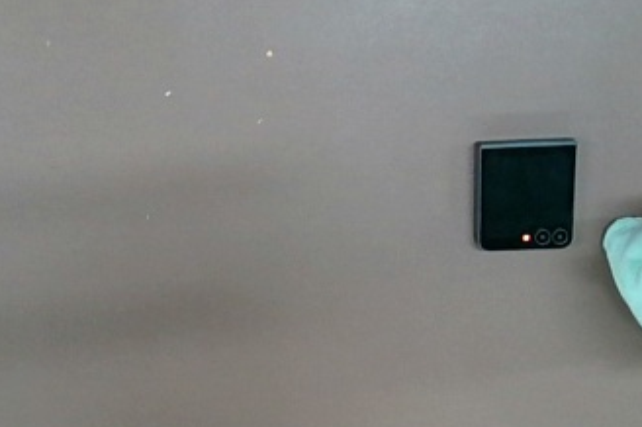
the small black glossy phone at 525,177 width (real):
7 cm
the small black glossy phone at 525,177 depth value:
57 cm
